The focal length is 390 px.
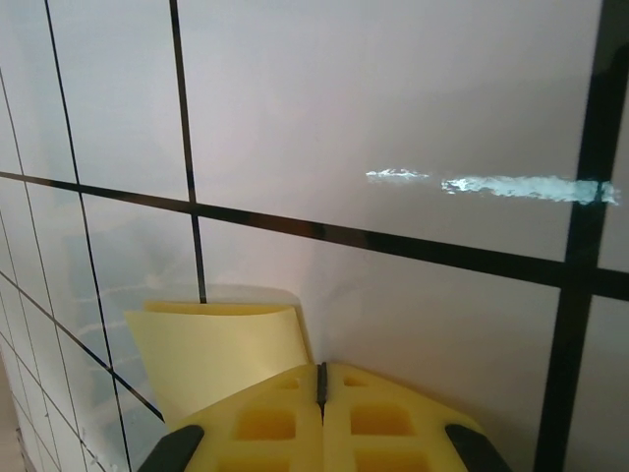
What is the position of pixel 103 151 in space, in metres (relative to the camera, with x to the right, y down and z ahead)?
(-0.085, -0.036, 0.155)

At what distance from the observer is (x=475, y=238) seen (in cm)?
6.4

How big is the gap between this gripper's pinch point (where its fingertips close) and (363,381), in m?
0.02

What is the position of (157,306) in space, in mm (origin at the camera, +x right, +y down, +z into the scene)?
(-61, 26, 152)

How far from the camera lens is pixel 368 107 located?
0.07 m

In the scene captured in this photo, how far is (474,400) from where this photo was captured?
7.0 centimetres

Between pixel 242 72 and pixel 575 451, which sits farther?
pixel 242 72

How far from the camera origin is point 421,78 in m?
0.06

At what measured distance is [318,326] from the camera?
9.3 centimetres

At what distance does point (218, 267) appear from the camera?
0.384 ft

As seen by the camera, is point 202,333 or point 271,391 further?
point 202,333

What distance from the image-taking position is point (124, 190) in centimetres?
15.0

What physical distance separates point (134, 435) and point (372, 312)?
7.48 inches

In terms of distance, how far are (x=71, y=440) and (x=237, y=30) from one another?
14.57 inches

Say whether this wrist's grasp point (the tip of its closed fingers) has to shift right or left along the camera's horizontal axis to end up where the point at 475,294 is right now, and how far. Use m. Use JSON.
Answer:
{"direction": "right", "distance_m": 0.025}

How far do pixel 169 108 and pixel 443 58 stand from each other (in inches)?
3.38

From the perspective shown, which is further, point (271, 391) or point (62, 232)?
point (62, 232)

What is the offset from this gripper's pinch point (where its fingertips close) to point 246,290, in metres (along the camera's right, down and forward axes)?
(-0.021, -0.020, 0.017)

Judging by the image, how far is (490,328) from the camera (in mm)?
65

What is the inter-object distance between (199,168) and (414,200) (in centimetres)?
6.8

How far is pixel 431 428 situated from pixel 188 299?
96 millimetres

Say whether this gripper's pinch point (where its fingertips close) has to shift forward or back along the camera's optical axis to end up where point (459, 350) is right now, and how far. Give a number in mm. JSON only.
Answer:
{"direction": "back", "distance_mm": 23}

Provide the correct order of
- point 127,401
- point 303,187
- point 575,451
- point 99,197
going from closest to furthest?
point 575,451
point 303,187
point 99,197
point 127,401

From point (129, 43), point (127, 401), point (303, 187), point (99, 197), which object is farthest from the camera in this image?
point (127, 401)

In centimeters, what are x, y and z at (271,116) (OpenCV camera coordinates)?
(-1.0, -2.8, 8.9)

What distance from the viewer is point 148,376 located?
17.3 centimetres
